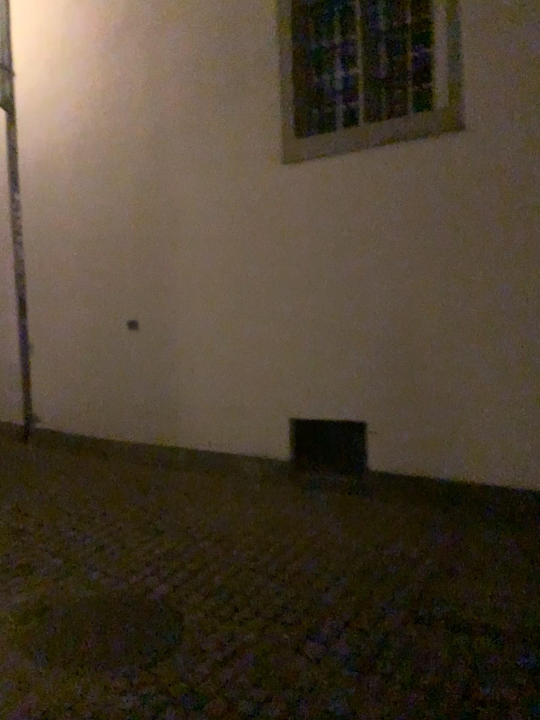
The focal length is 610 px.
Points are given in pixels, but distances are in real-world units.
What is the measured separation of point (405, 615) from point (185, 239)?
129 inches

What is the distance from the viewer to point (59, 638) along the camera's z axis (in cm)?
273

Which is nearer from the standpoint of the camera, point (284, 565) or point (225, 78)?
point (284, 565)

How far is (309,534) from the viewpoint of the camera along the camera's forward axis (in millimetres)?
3771

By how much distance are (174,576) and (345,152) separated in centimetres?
295

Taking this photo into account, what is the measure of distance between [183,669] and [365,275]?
265 centimetres

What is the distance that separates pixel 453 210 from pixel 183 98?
94.4 inches

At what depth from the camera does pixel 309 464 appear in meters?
4.44

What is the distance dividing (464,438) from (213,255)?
2331mm

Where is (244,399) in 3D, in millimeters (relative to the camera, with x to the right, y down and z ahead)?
(-186, 365, 4691)

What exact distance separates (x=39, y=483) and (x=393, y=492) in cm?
284

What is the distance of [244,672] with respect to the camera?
8.11 ft

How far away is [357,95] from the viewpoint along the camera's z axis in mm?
4301

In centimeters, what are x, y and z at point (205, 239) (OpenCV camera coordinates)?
(-51, -90, 483)

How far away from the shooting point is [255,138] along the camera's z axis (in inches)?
179

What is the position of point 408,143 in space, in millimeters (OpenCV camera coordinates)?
(903, -1355, 3941)

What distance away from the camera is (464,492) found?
12.8 ft

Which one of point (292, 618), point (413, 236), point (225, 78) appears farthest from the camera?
point (225, 78)

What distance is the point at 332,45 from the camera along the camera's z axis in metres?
4.32

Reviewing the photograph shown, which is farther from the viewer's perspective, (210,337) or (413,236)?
(210,337)

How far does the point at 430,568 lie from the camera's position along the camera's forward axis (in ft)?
10.6

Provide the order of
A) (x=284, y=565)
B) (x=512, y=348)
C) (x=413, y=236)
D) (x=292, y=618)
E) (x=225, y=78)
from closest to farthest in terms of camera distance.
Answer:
(x=292, y=618) < (x=284, y=565) < (x=512, y=348) < (x=413, y=236) < (x=225, y=78)

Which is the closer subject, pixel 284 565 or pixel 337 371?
pixel 284 565
